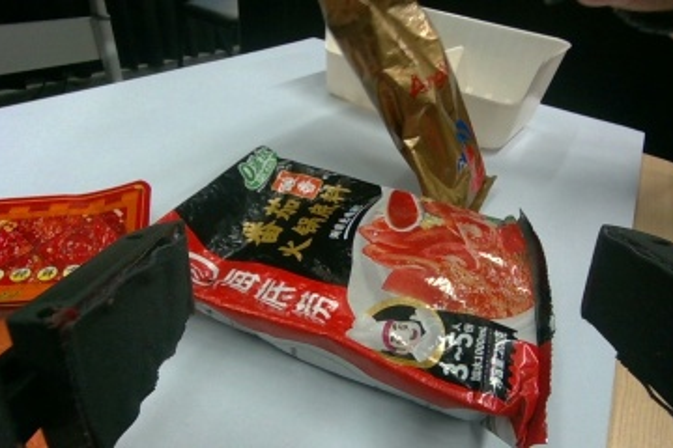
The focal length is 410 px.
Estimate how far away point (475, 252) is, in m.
0.206
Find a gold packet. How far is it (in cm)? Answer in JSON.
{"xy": [384, 32], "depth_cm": 25.4}
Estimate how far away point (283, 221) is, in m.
0.247
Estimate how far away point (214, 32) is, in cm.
247.1
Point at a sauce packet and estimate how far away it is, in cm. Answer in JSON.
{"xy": [384, 282], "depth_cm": 19.6}
